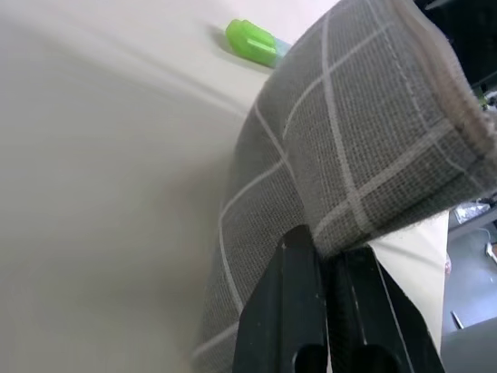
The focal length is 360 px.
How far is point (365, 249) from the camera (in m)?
0.07
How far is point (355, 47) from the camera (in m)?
0.09
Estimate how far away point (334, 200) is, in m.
0.08
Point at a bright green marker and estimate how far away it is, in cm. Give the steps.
Location: (251, 42)
Opposite edges: (246, 59), (262, 28)
Span in the image = sqrt((262 - 246)^2 + (59 - 28)^2) = 35 px
Actual span: about 2.8 cm
Depth = focal length * actual span / span in the image = 360 * 2.8 / 35 = 28.8 cm
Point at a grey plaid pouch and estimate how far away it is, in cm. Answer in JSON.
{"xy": [363, 149], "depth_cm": 7.5}
